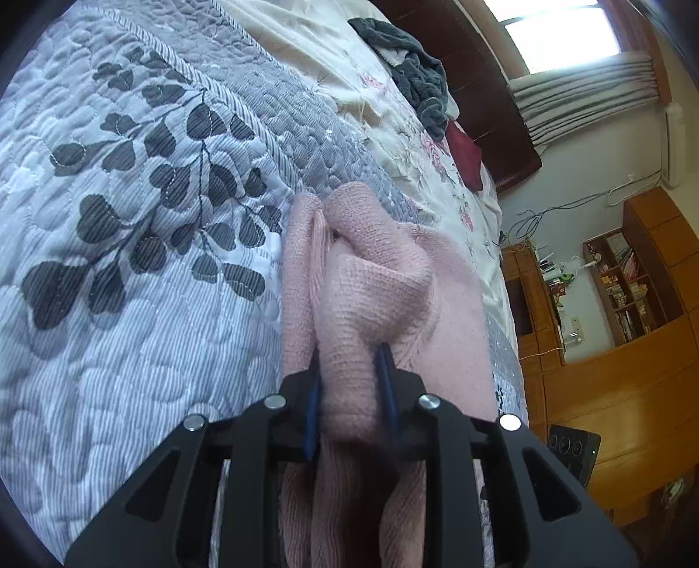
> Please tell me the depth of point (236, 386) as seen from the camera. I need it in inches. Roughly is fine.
I'd estimate 4 in.
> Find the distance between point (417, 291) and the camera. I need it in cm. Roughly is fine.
13 cm from the camera.
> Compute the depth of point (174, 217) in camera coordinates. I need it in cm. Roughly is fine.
11 cm, roughly.
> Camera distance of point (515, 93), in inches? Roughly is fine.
42 in from the camera.
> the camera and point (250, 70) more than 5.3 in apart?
yes
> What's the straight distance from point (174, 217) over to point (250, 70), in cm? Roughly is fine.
That's roughly 18 cm.
